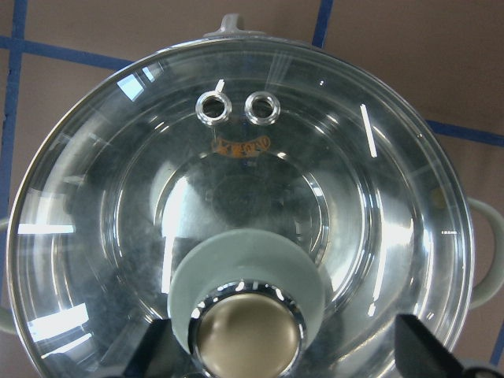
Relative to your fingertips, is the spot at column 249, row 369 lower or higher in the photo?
Lower

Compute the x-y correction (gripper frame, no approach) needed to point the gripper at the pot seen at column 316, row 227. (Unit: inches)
1.2 inches right / 1.0 inches up

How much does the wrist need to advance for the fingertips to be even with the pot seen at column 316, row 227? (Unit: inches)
About 3.4 inches

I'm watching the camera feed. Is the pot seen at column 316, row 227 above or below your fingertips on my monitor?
Above

